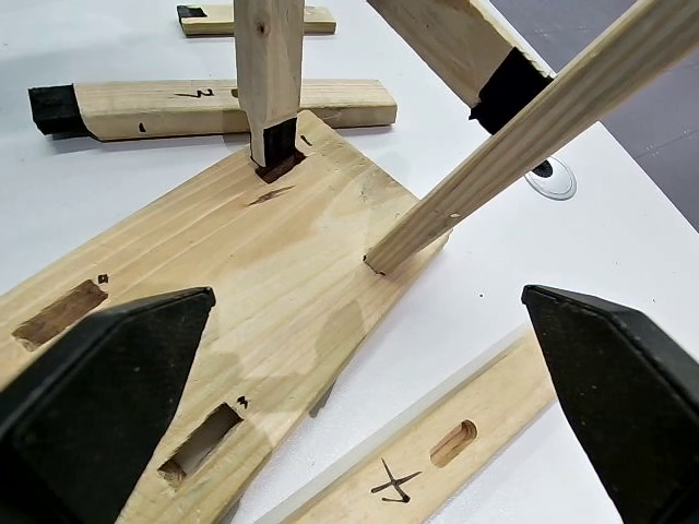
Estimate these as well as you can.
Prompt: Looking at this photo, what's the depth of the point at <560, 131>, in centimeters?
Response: 11.2 centimeters

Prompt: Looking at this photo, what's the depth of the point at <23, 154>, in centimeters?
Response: 20.6 centimeters

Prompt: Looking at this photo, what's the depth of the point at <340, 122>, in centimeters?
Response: 26.6 centimeters

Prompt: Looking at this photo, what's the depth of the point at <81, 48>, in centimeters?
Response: 25.0 centimeters

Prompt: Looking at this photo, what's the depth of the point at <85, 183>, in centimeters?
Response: 20.6 centimeters

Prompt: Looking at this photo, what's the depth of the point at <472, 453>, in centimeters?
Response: 17.4 centimeters

